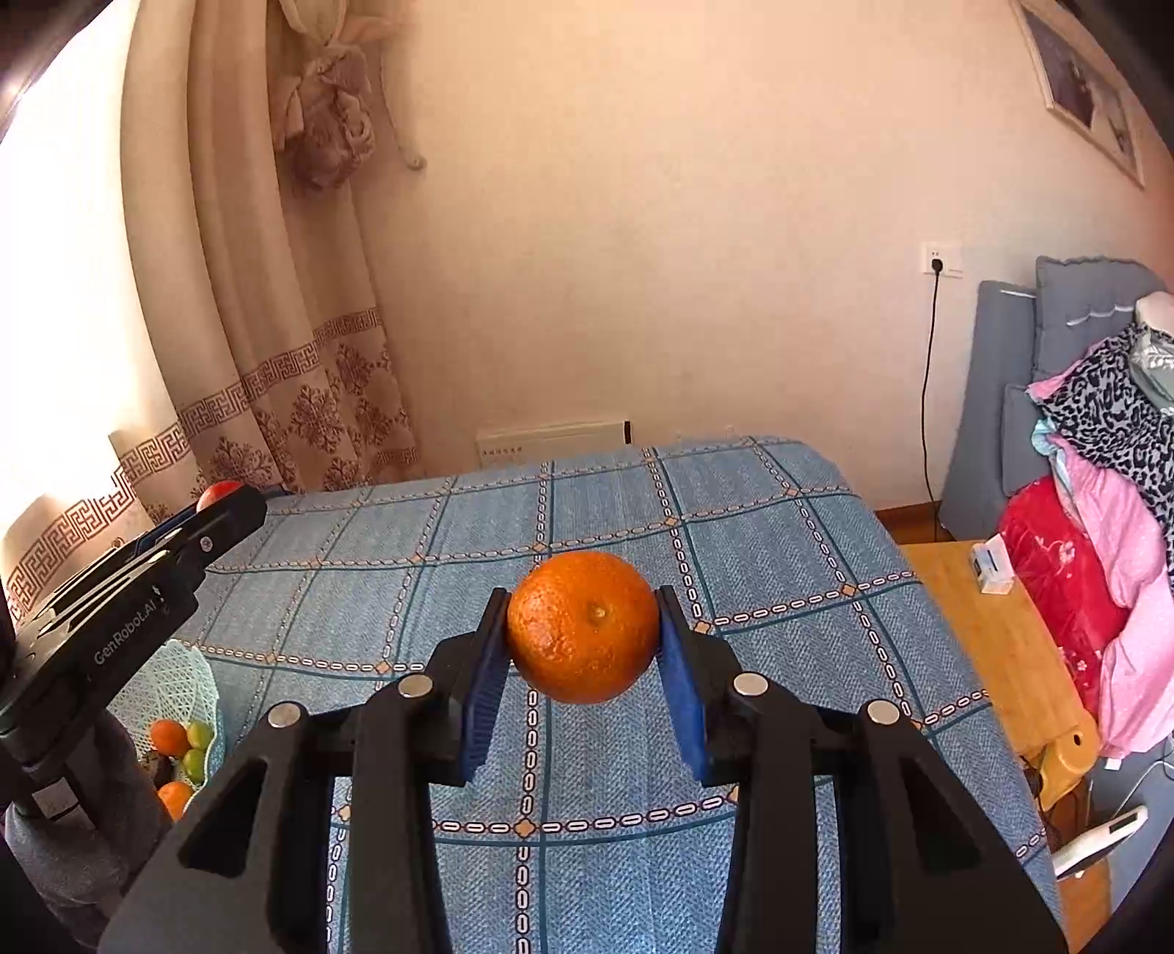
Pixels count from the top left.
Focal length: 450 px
Imagine a barrier running down the right edge of the frame. Which would be nearer to it sideways, the dimpled orange at [585, 617] or the red tomato at [218, 492]?
A) the red tomato
B) the dimpled orange
B
If the red tomato at [218, 492] were nudged toward the picture's centre line, which way would it travel, left or right?
A) left
B) right
B
